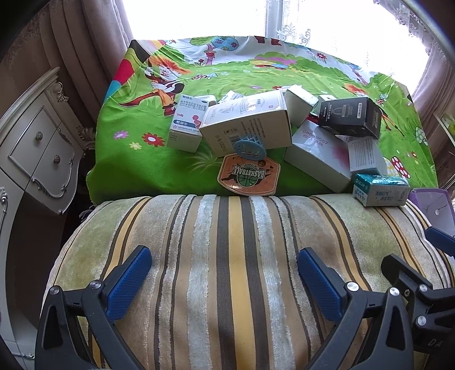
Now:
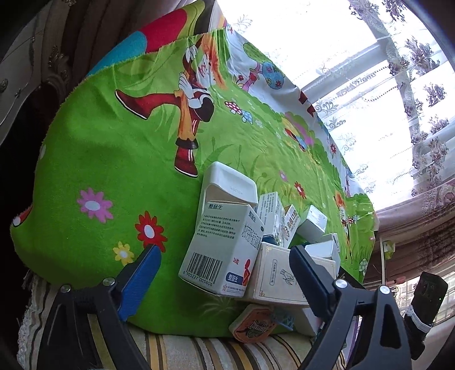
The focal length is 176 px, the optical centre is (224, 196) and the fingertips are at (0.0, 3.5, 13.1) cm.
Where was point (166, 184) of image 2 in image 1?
[160, 123]
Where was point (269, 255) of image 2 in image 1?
[211, 109]
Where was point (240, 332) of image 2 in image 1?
[227, 180]
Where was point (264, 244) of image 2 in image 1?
[209, 107]
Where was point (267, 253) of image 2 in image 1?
[210, 109]
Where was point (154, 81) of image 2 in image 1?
[136, 93]
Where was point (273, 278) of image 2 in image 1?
[213, 115]
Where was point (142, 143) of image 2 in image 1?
[138, 112]
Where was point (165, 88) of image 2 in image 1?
[145, 92]
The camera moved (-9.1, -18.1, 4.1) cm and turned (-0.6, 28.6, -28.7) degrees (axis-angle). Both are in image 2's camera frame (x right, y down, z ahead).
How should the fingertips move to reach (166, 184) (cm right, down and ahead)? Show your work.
In image 1: (160, 123)
Lens distortion: too large to triangulate
Depth by eye ≈ 15.3 cm
Right of the camera ≈ -5.3 cm
Down from the camera ≈ -1.1 cm
From the fingertips = (right, down, depth) − fingertips = (-5.3, -1.1, 15.3) − (0.0, 3.5, 13.1) = (-5.3, -4.6, 2.2) cm
Would the fingertips close on that exact spot? no
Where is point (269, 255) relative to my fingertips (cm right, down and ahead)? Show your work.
In image 1: (211, 109)
Lens distortion: too large to triangulate
Depth by eye ≈ 14.0 cm
Right of the camera ≈ 3.8 cm
Down from the camera ≈ 5.0 cm
From the fingertips = (right, down, depth) − fingertips = (3.8, 5.0, 14.0) − (0.0, 3.5, 13.1) = (3.8, 1.5, 0.9) cm
Would the fingertips close on that exact spot? maybe
